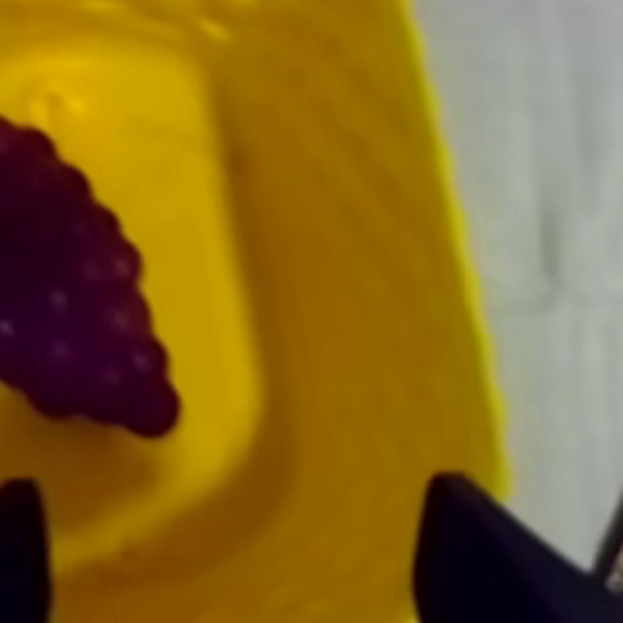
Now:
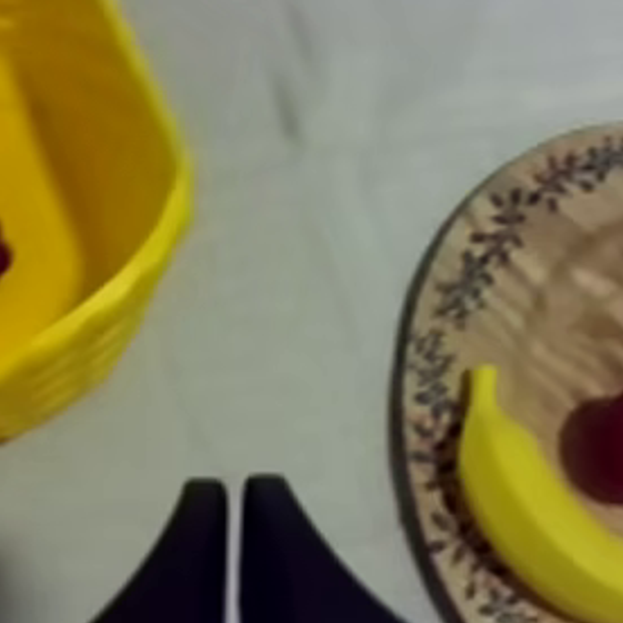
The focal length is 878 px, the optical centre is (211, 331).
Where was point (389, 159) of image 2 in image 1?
out of view
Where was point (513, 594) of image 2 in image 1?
out of view
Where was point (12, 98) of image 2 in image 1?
[201, 131]
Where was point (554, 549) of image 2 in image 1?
out of view
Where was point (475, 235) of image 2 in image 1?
out of view
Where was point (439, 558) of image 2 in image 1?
out of view
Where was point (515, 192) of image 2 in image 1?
out of view
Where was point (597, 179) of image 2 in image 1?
out of view
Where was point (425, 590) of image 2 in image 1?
out of view
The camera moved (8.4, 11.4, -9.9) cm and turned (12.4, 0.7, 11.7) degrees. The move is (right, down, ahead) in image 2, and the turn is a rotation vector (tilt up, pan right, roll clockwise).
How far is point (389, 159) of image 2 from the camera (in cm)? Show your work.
Same point in image 1: out of view, so can't triangulate
Depth by eye: about 41.4 cm
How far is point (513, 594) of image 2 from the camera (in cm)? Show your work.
Same point in image 1: out of view, so can't triangulate
Depth by eye: about 33.6 cm
